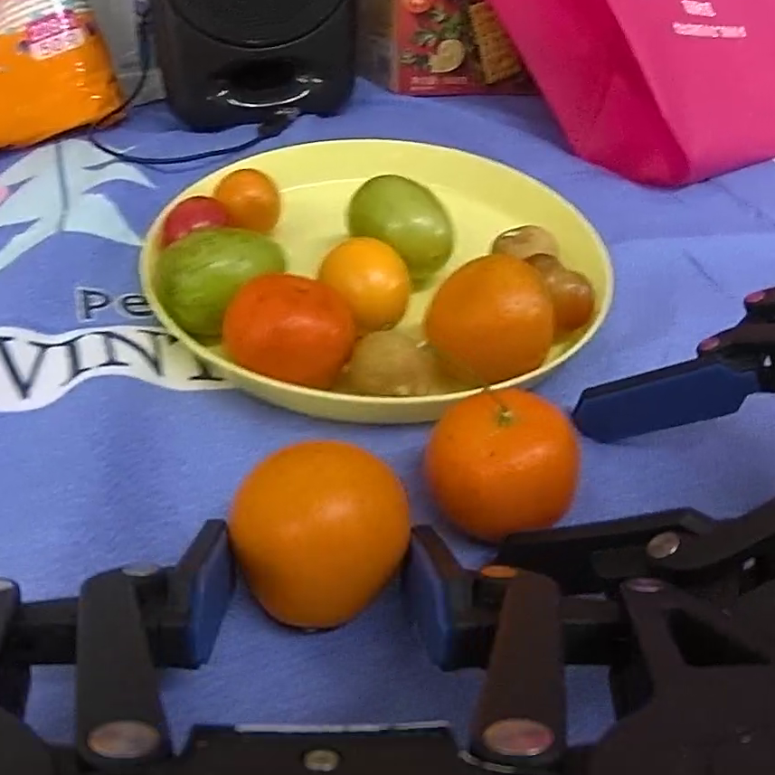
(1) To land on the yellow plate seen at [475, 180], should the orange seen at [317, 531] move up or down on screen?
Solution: Up.
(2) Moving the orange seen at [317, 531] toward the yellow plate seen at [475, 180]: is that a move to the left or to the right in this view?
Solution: Right.
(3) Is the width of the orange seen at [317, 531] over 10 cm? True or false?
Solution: False.
